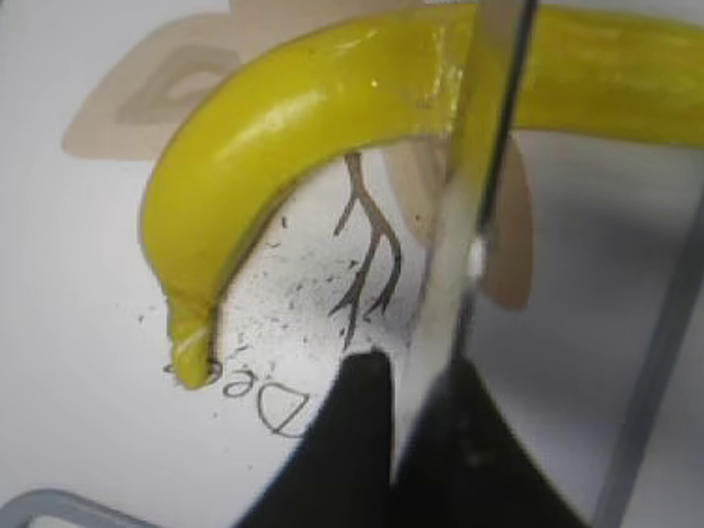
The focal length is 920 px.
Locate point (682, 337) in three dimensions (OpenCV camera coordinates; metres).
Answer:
(0.094, 0.021, 0.260)

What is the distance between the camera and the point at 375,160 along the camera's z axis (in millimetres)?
261

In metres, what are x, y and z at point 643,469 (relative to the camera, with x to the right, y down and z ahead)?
(0.084, 0.059, 0.268)

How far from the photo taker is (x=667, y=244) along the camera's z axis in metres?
0.256

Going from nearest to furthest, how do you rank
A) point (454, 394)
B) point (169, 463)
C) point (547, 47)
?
point (454, 394) < point (547, 47) < point (169, 463)

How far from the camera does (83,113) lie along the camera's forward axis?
27.0cm

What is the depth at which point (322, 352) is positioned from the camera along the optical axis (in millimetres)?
269

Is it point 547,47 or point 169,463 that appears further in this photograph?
point 169,463

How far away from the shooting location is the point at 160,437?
27.7 centimetres

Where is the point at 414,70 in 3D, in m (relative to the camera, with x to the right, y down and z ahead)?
(0.016, -0.049, 0.228)

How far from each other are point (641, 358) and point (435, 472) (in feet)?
0.586

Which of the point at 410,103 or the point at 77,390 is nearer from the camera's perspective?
the point at 410,103

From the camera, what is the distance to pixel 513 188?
25.8 cm

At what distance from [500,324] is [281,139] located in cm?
8.3

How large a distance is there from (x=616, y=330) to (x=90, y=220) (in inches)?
6.10

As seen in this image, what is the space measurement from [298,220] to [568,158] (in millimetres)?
79

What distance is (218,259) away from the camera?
24.6 cm

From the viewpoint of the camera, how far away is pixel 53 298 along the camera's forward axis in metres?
0.277

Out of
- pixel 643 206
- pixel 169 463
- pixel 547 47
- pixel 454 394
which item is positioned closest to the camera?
pixel 454 394

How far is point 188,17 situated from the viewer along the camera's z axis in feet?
0.862

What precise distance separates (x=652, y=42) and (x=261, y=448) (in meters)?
0.157

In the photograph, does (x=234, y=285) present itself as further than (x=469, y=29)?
Yes

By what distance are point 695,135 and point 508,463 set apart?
6.29 inches
